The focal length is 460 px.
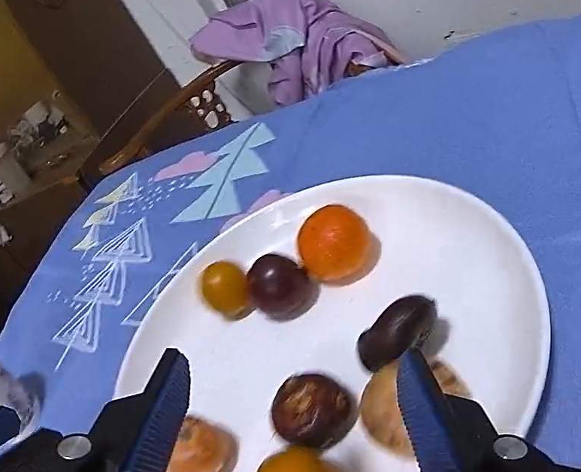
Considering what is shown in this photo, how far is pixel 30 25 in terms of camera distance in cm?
94.4

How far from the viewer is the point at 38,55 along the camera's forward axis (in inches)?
38.26

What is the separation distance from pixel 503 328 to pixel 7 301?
6.221 ft

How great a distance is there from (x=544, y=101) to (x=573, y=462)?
28.3 cm

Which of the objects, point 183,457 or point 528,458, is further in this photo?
point 183,457

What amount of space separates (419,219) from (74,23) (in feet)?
3.916

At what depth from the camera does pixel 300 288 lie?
0.283 meters

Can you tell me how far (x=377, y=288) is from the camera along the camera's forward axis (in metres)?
0.280

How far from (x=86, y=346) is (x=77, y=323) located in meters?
0.047

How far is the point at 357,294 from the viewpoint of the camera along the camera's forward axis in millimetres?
284

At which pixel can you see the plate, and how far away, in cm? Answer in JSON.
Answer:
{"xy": [481, 270], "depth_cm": 23.8}

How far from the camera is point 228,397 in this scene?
0.273 meters

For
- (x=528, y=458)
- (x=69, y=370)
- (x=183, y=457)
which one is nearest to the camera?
(x=528, y=458)

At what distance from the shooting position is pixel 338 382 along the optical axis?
24.7cm

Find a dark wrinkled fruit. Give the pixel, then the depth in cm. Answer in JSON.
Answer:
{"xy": [398, 331], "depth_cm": 20.6}

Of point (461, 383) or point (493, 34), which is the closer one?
point (461, 383)

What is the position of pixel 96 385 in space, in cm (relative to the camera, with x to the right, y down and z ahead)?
(-16.2, 12.5, 34.8)

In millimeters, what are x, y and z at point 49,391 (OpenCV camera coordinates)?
(-224, 144, 372)

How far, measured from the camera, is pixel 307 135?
449 mm
